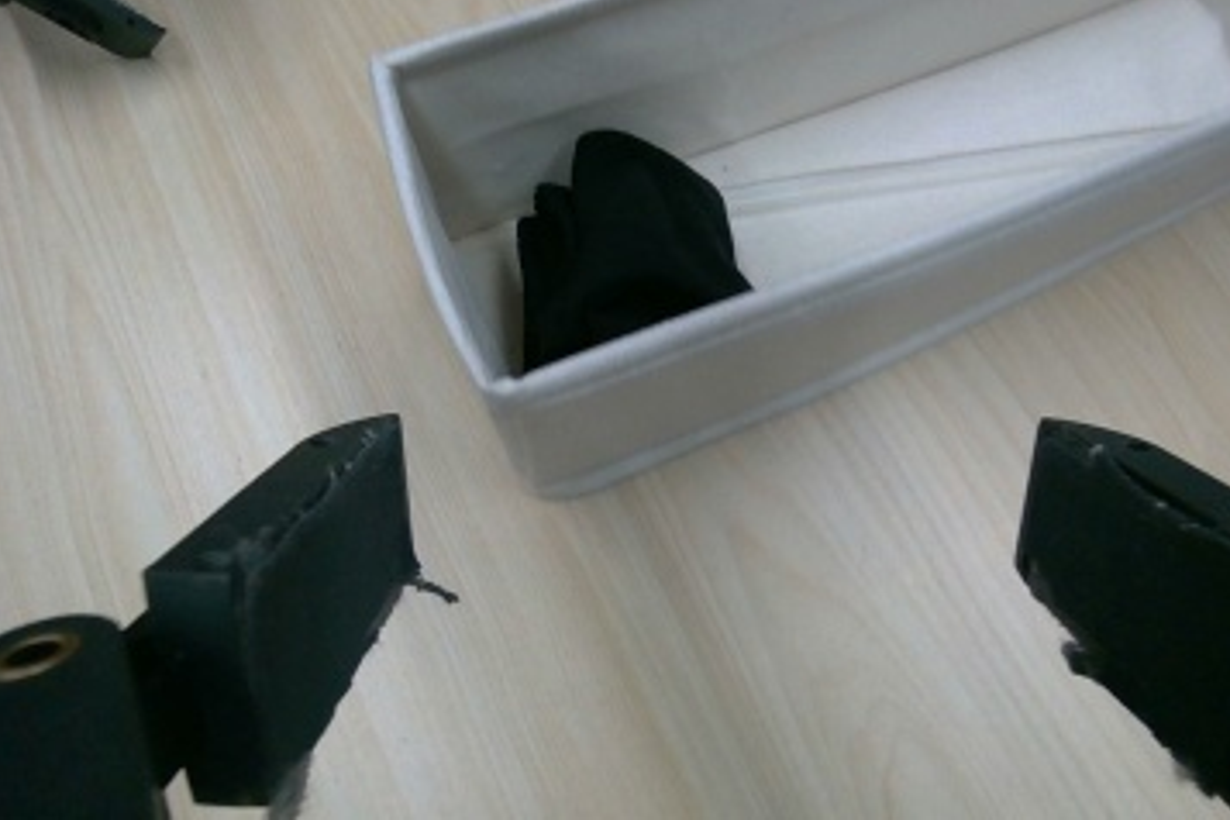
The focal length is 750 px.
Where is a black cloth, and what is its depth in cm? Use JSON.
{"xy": [618, 236], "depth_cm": 23.6}
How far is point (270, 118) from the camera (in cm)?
29.7
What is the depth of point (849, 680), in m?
0.25
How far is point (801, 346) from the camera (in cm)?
21.4
